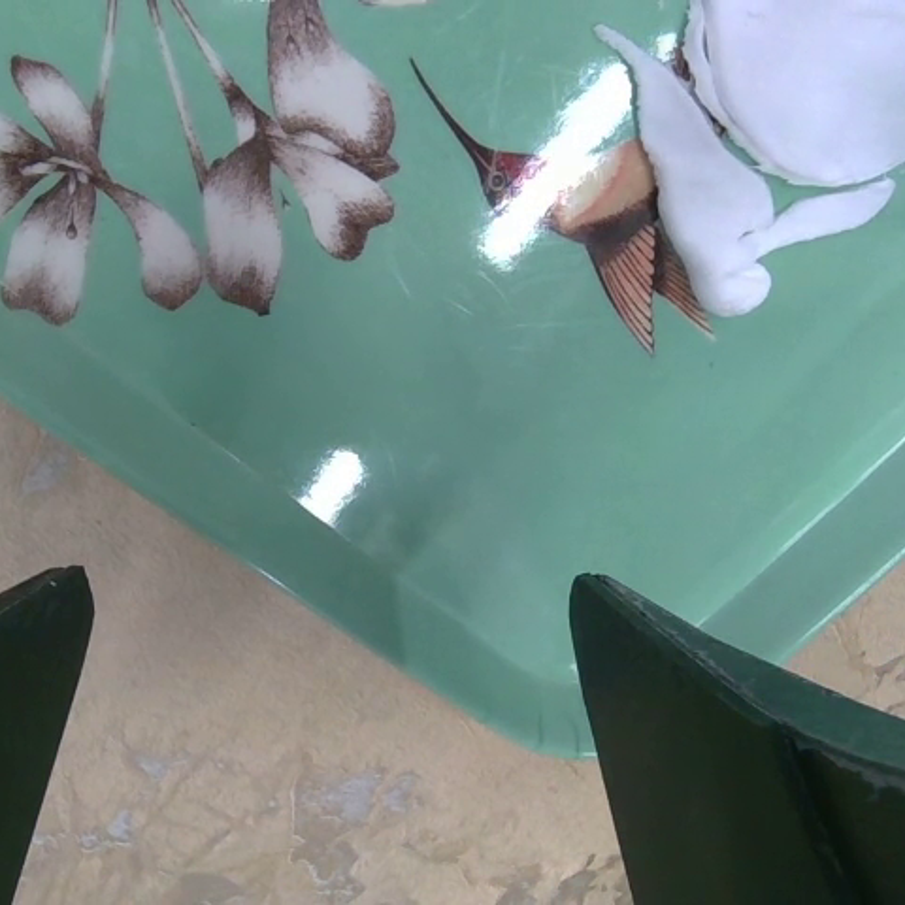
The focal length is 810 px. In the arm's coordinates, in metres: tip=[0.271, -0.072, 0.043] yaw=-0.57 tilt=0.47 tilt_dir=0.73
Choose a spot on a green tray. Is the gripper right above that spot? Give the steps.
Green tray: at (427, 438)
Going straight down, the gripper lands at: (312, 514)
Error right in the image ≈ 0.025 m
Error up in the image ≈ 0.016 m
Image right, in the arm's axes = (cos(yaw), sin(yaw)) = (cos(-0.57), sin(-0.57)) = (0.842, -0.540)
Image up, in the arm's axes = (-sin(yaw), cos(yaw)) = (0.540, 0.842)
Move = error right × image right + error up × image up = 0.025 × (0.842, -0.540) + 0.016 × (0.540, 0.842) = (0.030, 0.000) m
Target = tip + move = (0.271, -0.072) + (0.030, 0.000) = (0.301, -0.072) m
Length of the move = √(0.030² + 0.000²) = 0.030 m
Lined up (within 0.02 m)? 0.030 ≥ 0.02, so no
